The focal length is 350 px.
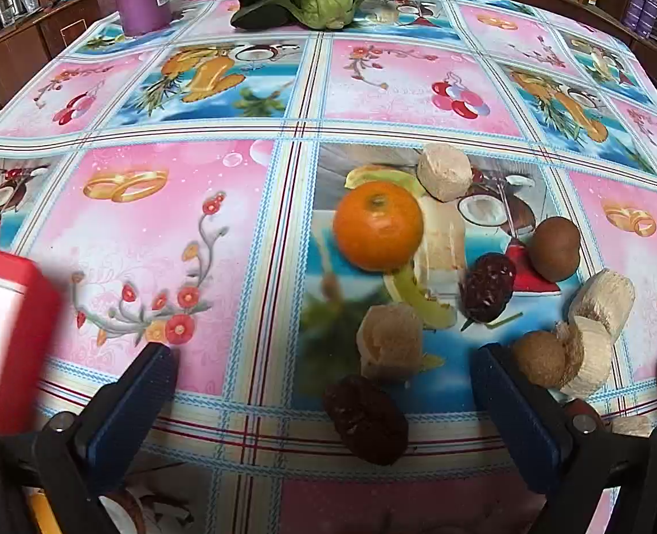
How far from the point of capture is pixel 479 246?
0.457 feet

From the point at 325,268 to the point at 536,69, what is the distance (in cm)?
29.3

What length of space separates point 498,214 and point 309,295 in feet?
0.309

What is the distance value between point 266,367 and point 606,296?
125 mm

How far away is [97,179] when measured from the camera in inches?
6.23

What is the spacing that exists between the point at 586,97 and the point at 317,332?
0.319 meters

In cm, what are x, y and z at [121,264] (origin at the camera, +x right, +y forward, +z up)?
(-8.7, 13.1, 0.0)

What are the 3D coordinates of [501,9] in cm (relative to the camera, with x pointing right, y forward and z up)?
(22.4, 31.8, 32.3)

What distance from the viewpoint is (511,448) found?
0.253ft

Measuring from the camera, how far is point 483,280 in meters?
0.115

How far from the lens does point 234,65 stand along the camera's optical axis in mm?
223

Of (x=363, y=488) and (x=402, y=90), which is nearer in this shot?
(x=363, y=488)

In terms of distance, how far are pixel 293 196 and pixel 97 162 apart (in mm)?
123

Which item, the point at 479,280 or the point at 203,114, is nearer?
the point at 479,280

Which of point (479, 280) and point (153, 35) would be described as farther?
point (153, 35)

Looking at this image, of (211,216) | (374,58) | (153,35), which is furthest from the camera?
(153,35)

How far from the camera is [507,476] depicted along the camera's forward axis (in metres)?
0.090

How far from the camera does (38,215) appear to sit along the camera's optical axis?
0.477ft

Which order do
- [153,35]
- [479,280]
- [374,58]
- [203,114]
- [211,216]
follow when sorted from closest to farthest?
[479,280]
[211,216]
[203,114]
[374,58]
[153,35]

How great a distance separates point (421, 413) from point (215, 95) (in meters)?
0.209

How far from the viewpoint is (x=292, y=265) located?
13.3cm

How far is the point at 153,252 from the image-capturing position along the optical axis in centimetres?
13.5

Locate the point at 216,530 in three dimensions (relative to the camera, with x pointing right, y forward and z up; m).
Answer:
(-0.033, 0.081, -0.081)
